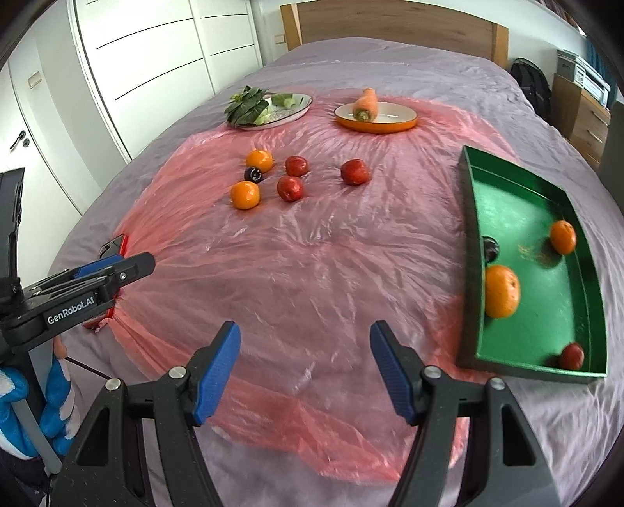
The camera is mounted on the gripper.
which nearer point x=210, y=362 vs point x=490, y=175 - Point x=210, y=362
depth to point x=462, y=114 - 13.2 inches
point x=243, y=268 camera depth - 9.0 inches
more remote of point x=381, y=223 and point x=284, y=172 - Point x=284, y=172
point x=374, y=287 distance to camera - 7.7 inches
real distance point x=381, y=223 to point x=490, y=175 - 8.6 inches
